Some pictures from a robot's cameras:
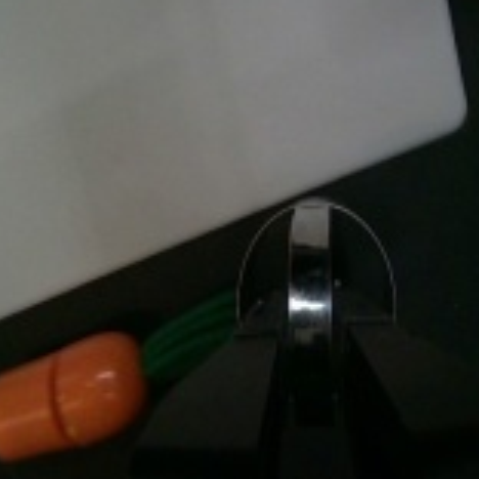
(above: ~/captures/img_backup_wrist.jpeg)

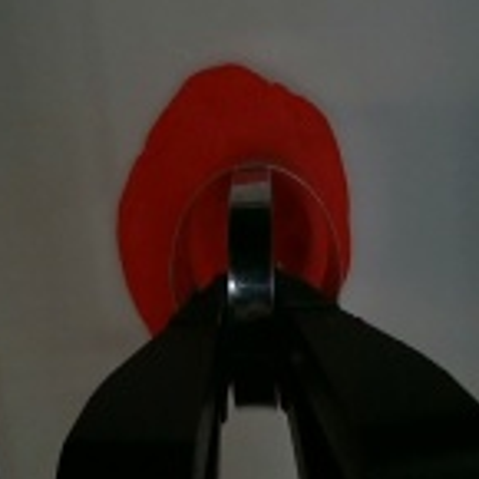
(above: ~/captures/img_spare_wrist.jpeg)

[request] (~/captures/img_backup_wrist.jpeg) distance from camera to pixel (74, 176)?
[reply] 246 mm
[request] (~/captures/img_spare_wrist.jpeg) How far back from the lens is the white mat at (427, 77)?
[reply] 200 mm
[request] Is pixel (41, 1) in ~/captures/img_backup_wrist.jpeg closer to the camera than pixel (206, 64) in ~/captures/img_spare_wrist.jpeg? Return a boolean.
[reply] false
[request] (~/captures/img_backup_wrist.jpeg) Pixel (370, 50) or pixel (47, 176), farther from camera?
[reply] pixel (47, 176)
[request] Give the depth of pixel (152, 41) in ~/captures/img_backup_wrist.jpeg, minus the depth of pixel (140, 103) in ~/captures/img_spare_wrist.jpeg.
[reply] 34 mm
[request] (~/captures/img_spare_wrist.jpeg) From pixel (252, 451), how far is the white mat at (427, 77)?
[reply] 131 mm
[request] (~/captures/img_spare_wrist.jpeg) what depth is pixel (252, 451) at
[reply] 215 mm
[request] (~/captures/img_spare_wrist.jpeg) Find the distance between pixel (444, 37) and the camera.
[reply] 198 mm
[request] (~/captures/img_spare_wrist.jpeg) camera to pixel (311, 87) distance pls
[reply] 199 mm
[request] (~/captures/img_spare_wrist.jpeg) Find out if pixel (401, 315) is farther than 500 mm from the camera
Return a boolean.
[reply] false
